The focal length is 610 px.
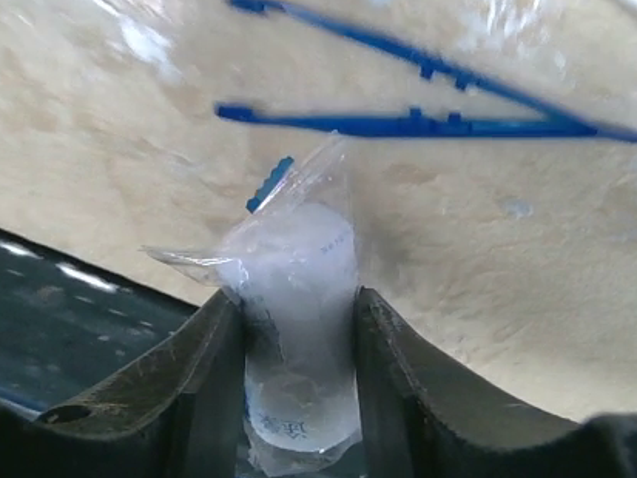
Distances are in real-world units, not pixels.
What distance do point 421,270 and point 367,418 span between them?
75mm

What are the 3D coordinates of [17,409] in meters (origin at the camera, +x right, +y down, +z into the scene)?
(-0.106, 0.060, 0.210)

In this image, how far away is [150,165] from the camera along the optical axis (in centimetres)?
17.2

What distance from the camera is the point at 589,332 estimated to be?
18.5 cm

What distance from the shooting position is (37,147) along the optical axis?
172 millimetres

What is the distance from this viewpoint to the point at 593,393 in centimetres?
19.6

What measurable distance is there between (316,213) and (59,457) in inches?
3.84

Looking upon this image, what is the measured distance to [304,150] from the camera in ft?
0.545

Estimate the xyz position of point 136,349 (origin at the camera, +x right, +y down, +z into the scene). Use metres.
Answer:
(-0.060, 0.036, 0.199)

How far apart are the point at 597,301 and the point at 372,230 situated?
0.070 metres

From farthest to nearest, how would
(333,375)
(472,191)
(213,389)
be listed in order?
(472,191)
(333,375)
(213,389)

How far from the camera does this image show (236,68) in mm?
157

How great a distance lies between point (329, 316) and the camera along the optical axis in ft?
0.451

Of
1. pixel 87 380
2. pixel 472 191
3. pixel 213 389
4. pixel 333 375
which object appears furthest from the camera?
pixel 87 380

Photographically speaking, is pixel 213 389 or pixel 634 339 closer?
pixel 213 389

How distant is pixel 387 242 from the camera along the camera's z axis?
0.177 meters

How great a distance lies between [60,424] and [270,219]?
0.246 ft

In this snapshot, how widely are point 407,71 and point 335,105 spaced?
0.021 meters

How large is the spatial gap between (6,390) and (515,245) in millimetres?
177

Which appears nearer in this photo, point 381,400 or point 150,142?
point 381,400

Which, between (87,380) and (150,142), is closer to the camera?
(150,142)

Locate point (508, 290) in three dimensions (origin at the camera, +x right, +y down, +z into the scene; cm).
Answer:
(5.6, 1.5, 18.1)

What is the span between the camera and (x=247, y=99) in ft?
0.528
